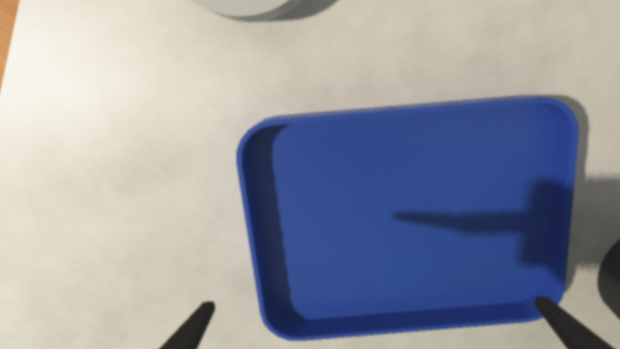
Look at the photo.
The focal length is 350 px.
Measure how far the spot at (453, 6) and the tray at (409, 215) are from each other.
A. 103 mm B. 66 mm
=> A
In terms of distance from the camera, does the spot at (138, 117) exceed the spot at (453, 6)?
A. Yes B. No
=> A
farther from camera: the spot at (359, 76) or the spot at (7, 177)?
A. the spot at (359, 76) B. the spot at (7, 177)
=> B
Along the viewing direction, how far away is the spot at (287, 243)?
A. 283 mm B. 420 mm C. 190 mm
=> C
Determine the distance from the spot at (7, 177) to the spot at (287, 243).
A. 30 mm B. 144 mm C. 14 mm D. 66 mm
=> B
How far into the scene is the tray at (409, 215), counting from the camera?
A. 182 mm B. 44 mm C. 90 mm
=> A
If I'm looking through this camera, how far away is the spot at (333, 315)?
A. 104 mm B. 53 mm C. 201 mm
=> C
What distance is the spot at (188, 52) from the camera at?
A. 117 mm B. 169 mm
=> B
